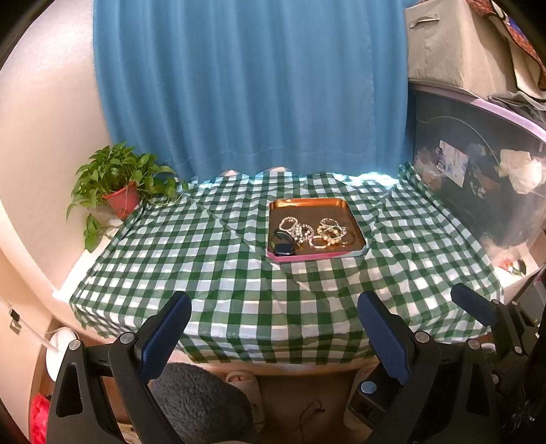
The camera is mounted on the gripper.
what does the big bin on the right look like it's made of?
clear plastic
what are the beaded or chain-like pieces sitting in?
they're in the shallow tray on the checked cloth.
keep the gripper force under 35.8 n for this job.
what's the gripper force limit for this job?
35.8 n
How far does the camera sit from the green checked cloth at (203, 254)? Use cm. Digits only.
53.6
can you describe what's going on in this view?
a table with a checked cloth has a shallow tray on it holding some beaded or chain-like pieces and a small dark item. there's a leafy plant off to the left, a blue curtain at the back and a clear bin on the right. dark gripper parts stick into the view from the bottom.
